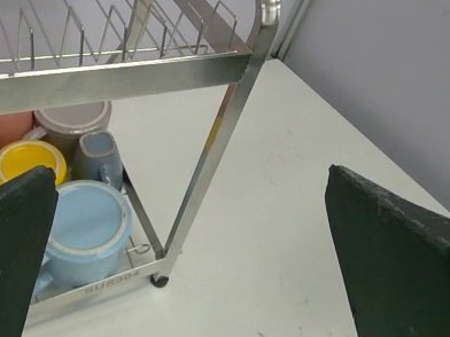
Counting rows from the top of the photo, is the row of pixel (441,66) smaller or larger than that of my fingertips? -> smaller
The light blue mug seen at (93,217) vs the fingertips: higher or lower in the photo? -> lower
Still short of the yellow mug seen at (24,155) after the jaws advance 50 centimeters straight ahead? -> no
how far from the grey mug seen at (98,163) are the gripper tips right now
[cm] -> 40.9 centimeters
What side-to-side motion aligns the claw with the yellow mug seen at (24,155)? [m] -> left: 0.195 meters
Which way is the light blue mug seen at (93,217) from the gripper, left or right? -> left
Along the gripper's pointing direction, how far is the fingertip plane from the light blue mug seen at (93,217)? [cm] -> 14.5 centimeters
